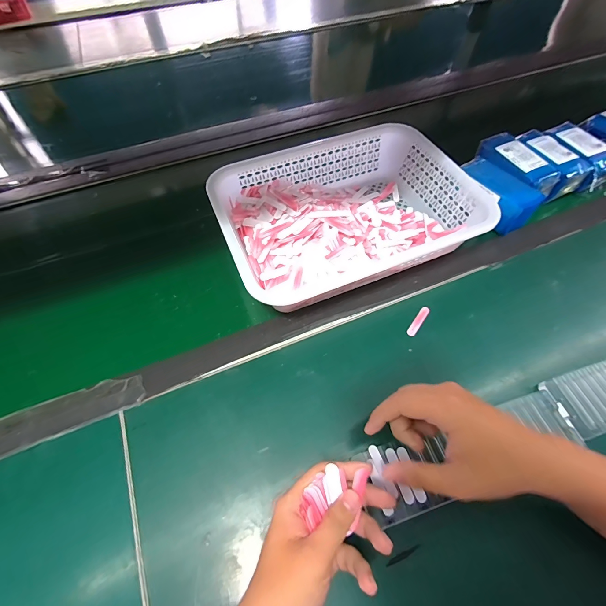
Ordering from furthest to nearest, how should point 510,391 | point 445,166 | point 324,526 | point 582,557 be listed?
1. point 445,166
2. point 510,391
3. point 582,557
4. point 324,526

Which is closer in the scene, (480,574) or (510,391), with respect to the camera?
(480,574)

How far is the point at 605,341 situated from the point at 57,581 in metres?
0.749

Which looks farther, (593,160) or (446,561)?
(593,160)

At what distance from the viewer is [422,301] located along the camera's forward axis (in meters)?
0.444

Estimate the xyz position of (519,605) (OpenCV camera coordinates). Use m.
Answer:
(0.189, 0.265, 0.279)

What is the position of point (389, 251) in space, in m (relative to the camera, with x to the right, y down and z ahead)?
(0.121, -0.072, 0.447)

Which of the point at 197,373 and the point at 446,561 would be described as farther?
the point at 197,373

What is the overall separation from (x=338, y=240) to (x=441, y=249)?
0.496 ft

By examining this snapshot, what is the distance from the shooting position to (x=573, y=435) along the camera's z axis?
0.346m

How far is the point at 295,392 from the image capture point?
1.246ft

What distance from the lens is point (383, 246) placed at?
1.459ft

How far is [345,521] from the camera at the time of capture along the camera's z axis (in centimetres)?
26.1

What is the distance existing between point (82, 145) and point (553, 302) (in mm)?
2619

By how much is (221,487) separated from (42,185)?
62.5cm

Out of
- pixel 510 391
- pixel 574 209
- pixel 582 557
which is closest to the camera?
pixel 582 557

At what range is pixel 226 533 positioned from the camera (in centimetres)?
30.7

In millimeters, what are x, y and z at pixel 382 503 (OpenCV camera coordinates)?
(67, 170, 271)

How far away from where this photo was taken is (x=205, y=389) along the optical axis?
37.6 cm

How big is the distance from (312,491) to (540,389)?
0.301m

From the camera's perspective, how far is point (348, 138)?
0.528 meters

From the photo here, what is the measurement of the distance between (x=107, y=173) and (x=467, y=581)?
0.793m

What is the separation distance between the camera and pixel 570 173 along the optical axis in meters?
0.522
